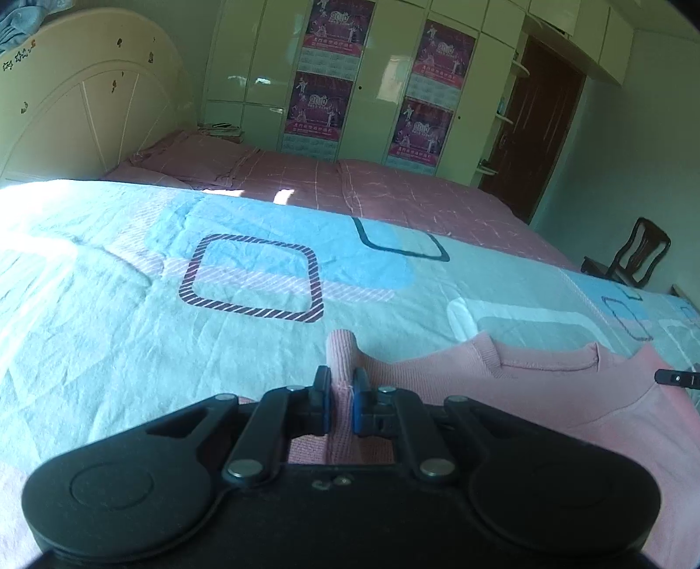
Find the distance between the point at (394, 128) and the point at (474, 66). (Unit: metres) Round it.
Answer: approx 0.8 m
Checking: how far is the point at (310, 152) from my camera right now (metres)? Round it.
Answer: Looks like 2.2 m.
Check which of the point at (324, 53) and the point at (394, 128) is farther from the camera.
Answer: The point at (394, 128) is deeper.
